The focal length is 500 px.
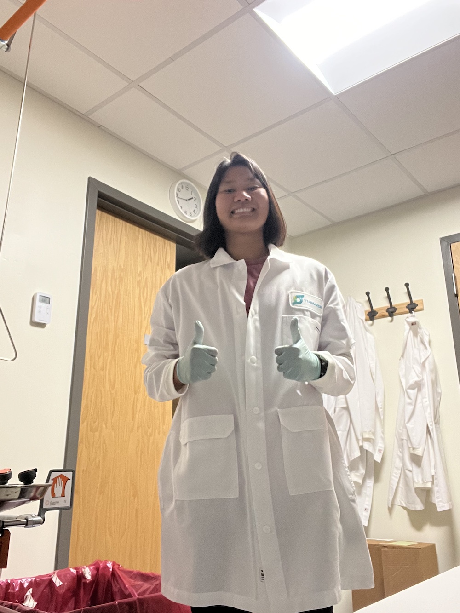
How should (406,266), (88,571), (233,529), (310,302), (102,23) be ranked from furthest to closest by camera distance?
1. (406,266)
2. (102,23)
3. (88,571)
4. (310,302)
5. (233,529)

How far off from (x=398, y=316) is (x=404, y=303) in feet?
0.27

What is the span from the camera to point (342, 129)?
97.9 inches

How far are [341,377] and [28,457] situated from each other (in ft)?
4.35

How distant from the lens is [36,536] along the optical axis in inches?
71.2

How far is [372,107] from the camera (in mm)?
2332

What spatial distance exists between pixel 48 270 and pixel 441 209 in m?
2.28

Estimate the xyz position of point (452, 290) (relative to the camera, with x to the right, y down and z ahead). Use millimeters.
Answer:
(1272, -92, 2842)

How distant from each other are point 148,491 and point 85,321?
0.86m

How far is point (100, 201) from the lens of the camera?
7.97ft

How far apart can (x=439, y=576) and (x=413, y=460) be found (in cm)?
236

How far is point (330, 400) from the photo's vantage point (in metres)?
2.89

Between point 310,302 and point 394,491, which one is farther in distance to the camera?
point 394,491

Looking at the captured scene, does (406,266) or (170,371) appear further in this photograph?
(406,266)

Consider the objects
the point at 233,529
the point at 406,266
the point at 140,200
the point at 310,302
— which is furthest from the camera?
the point at 406,266

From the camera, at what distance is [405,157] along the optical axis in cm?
271

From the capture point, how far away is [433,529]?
8.66 ft

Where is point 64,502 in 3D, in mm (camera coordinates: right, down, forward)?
(-381, 452, 1146)

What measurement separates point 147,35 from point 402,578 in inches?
105

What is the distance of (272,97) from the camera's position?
226 centimetres

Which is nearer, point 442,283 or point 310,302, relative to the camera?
point 310,302

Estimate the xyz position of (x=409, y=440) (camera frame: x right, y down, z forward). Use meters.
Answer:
(0.97, 0.72, 2.68)

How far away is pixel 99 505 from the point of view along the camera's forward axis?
211cm
